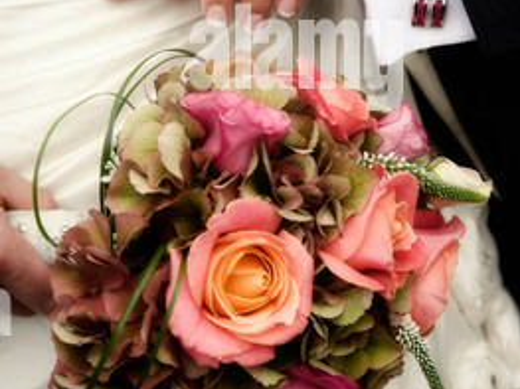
> depth of the bridal bouquet
Use mm. Number only.
526
> Does the pink rose near (242, 287) measure less than 88 millimeters from side to side?
Yes.
> what is distance of the pink rose near (242, 287) to the camera
Use mm. Number only.
526
> In three-dimensional space, how far apart are the pink rose near (242, 287) and the bridal bouquet near (248, 281) in mm? Number only.
4
